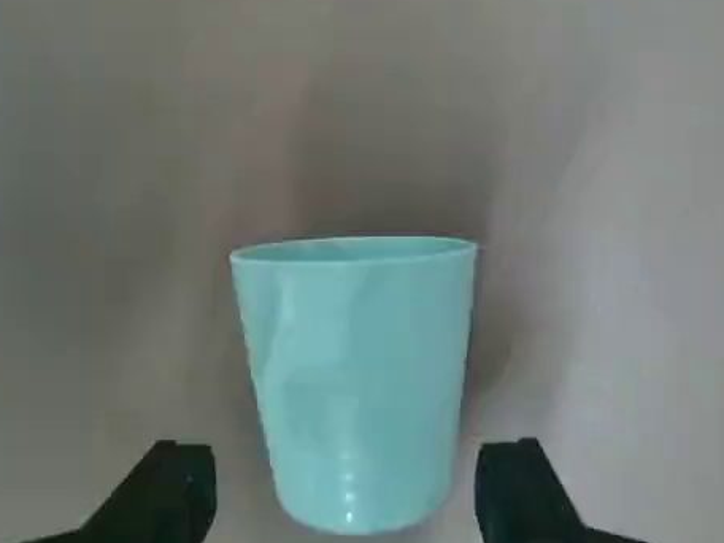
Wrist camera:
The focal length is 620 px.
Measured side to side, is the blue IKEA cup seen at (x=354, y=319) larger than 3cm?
Yes.
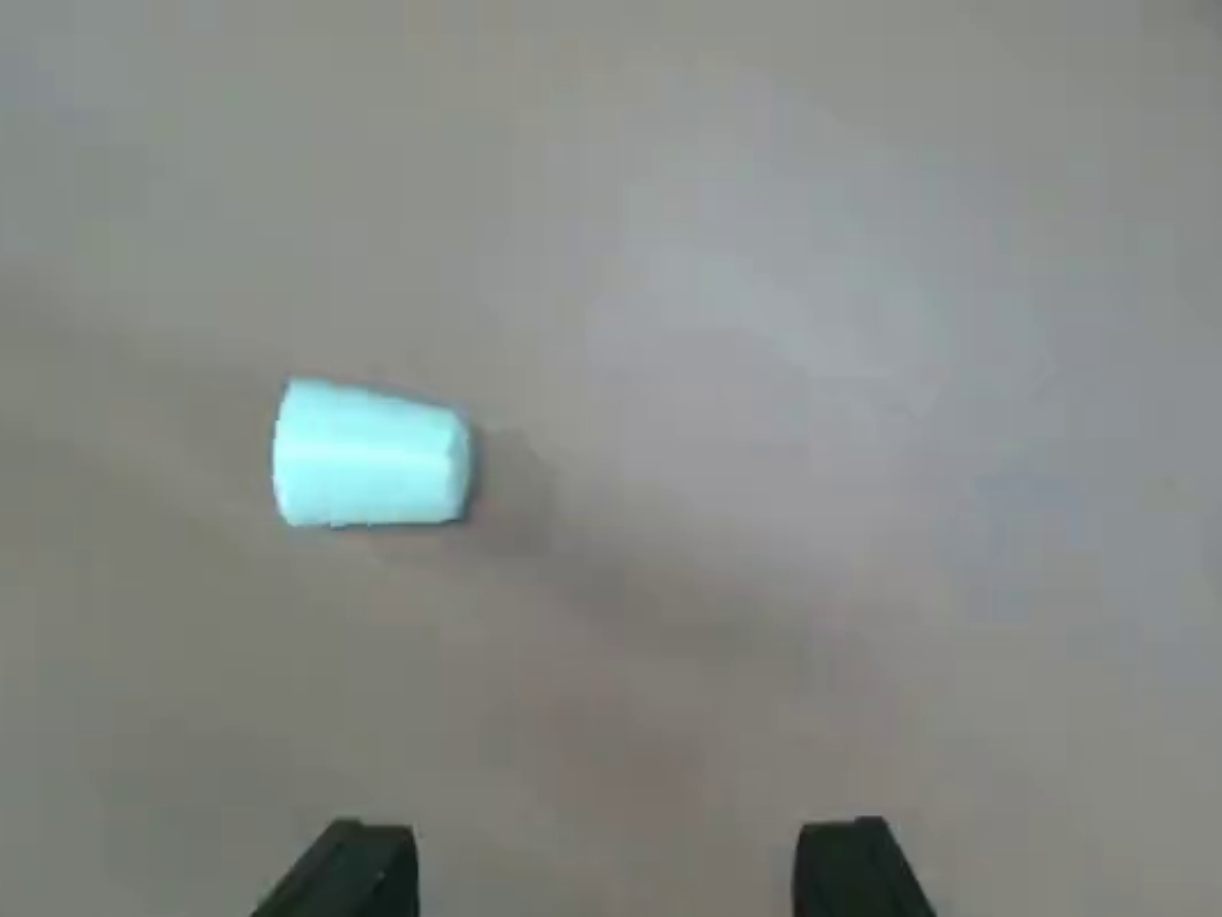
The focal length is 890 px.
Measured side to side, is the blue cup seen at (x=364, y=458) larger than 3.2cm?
Yes.
